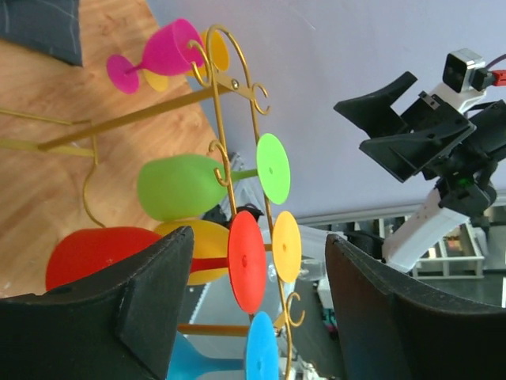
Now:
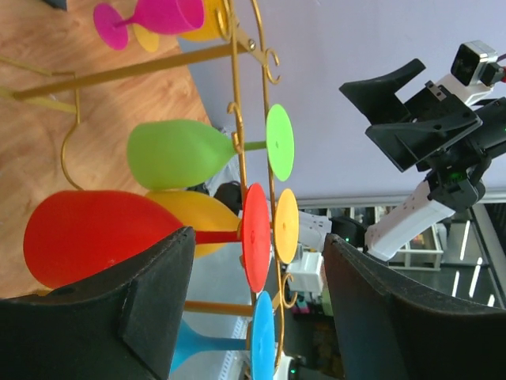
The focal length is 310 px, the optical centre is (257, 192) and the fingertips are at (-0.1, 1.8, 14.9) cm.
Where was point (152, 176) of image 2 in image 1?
[160, 208]
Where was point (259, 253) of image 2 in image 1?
[253, 276]
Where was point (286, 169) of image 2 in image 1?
[282, 192]
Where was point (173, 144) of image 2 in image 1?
[177, 178]
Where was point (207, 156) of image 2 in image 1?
[208, 187]
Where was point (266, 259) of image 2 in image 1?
[261, 281]
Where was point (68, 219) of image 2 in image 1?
[82, 256]
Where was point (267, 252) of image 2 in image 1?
[263, 274]
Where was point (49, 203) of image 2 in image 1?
[66, 242]
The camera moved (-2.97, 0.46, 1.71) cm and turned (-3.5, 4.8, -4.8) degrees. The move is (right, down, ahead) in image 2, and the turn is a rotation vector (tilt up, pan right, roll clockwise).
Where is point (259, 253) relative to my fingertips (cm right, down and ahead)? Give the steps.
In image 1: (253, 276)
Lens distortion: small
Corrected for the turn = (253, 276) rotated by (3.5, -4.8, 4.8) degrees = (221, 255)
Disparity in x = 221 − 259 = -38 px
Pixels from centre = 221 − 257 = -36 px
Depth = (focal length × move right − pixels from centre × move ahead) / disparity = (310 × (-2.97) − (-36) × 1.71) / (-38) = (-920.7 − (-61.56)) / (-38) = -859.14 / (-38) = 22.6 cm
Right of the camera = (x − centre x) × depth / focal length = (259 − 257) × 22.6 / 310 = 0.1 cm
Down from the camera = (y − centre y) × depth / focal length = (253 − 192) × 22.6 / 310 = 4.4 cm
From the fingertips = (right, down, depth) − fingertips = (0.1, 4.4, 22.6) − (-0.1, 1.8, 14.9) = (0.2, 2.6, 7.7) cm
Between the fingers? no
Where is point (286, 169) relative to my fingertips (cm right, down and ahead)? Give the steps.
In image 1: (282, 192)
Lens distortion: small
Corrected for the turn = (282, 192) rotated by (3.5, -4.8, 4.8) degrees = (257, 174)
Disparity in x = 257 − 286 = -29 px
Pixels from centre = 257 − 257 = 0 px
Depth = (focal length × move right − pixels from centre × move ahead) / disparity = (310 × (-2.97) − 0 × 1.71) / (-29) = (-920.7 − 0) / (-29) = -920.7 / (-29) = 31.7 cm
Right of the camera = (x − centre x) × depth / focal length = (286 − 257) × 31.7 / 310 = 3.0 cm
Down from the camera = (y − centre y) × depth / focal length = (169 − 192) × 31.7 / 310 = -2.4 cm
From the fingertips = (right, down, depth) − fingertips = (3.0, -2.4, 31.7) − (-0.1, 1.8, 14.9) = (3.1, -4.2, 16.8) cm
Between the fingers? no
